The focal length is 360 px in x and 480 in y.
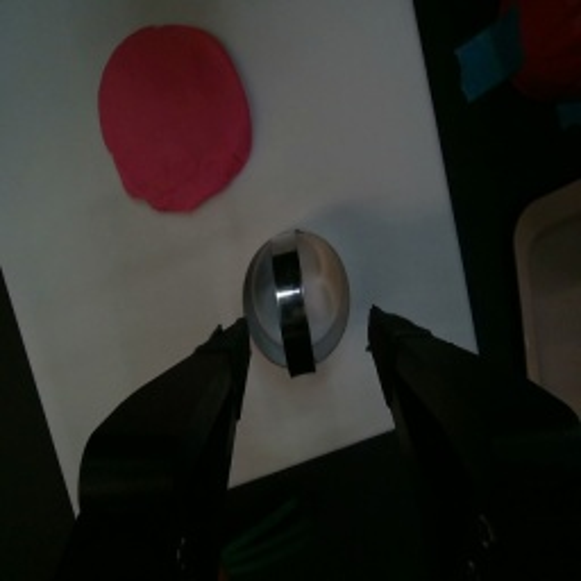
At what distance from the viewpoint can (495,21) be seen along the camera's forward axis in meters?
0.196

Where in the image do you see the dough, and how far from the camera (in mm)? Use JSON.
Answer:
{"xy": [173, 114], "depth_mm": 201}

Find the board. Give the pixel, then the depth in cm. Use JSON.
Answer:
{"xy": [343, 137], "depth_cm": 20.4}

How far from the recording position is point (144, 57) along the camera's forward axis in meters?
0.199

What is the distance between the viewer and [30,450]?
22.7cm

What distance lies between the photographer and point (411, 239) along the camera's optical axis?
20.9cm

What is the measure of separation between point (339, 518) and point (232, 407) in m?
0.149

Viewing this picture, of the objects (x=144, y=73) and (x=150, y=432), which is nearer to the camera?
(x=150, y=432)

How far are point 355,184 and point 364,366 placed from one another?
0.083 meters

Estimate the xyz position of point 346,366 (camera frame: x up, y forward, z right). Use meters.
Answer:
(-0.035, 0.220, 0.035)

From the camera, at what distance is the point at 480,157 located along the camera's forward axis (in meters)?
0.206

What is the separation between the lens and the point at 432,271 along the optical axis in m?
0.211

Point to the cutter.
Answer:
(298, 302)

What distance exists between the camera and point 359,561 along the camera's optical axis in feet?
0.776

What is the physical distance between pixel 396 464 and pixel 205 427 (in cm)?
17.5

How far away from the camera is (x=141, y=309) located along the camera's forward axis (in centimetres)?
21.7

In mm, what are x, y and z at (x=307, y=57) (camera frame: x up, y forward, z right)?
(99, 200, 10)

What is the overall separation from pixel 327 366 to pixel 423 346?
4.68 inches

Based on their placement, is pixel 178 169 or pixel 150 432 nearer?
pixel 150 432

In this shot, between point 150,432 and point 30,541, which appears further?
point 30,541
